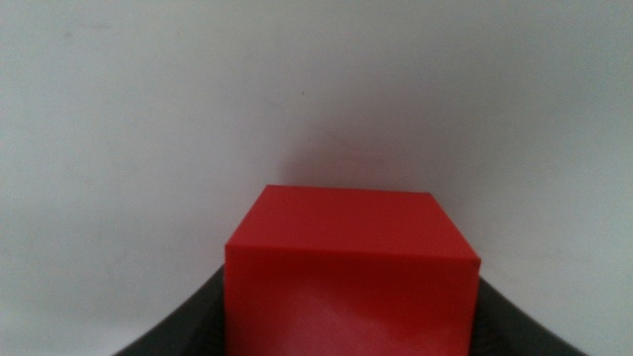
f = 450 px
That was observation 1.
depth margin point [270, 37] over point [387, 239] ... 4 cm
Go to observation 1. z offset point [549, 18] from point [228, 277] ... 4 cm
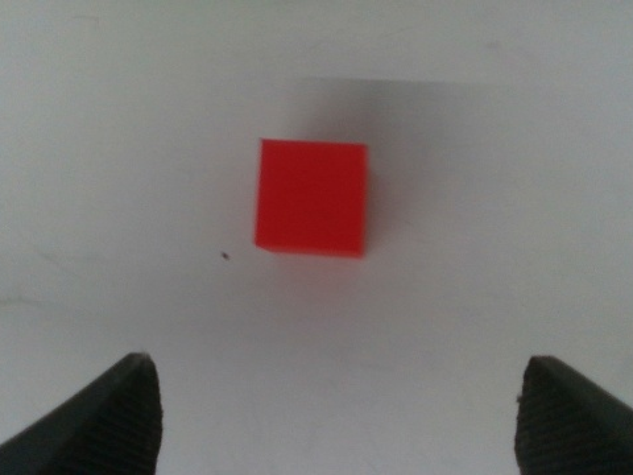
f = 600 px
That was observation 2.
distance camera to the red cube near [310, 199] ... 28 cm
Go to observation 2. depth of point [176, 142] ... 33 cm
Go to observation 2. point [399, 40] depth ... 33 cm
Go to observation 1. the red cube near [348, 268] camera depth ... 9 cm
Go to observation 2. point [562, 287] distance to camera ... 31 cm
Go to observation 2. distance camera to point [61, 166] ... 34 cm
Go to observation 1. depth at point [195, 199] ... 15 cm
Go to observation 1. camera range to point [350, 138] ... 14 cm
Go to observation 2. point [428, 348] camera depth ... 31 cm
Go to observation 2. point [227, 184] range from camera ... 33 cm
